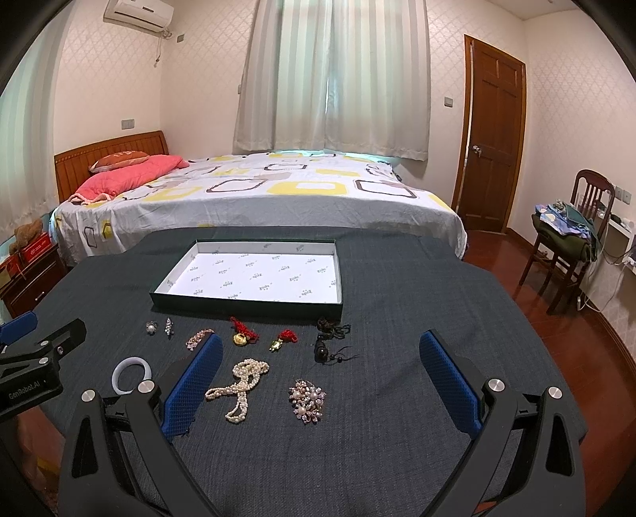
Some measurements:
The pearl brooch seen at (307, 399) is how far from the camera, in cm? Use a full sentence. The distance between the camera and the pearl brooch seen at (307, 399) comes out to 23.6 centimetres.
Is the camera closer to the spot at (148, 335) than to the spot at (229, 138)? Yes
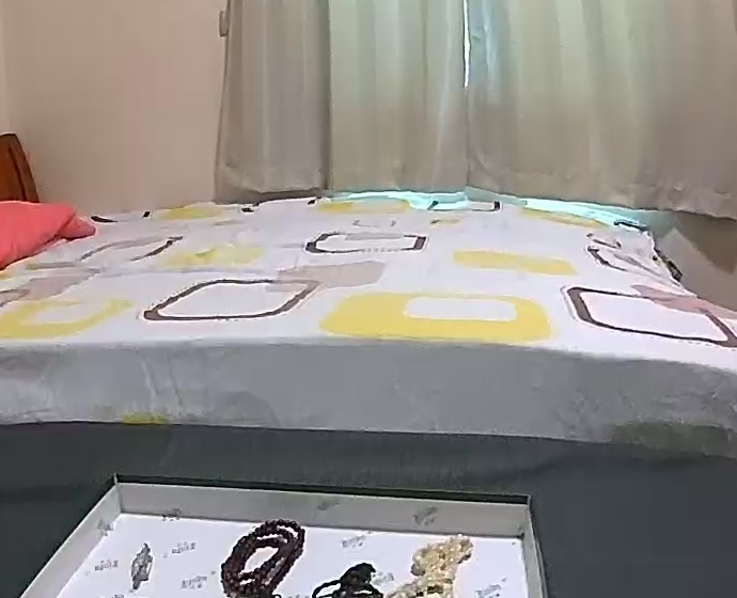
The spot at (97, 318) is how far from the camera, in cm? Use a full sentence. The distance between the camera and the spot at (97, 318) comes out to 86.1 centimetres.
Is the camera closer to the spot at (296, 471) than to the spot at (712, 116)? Yes
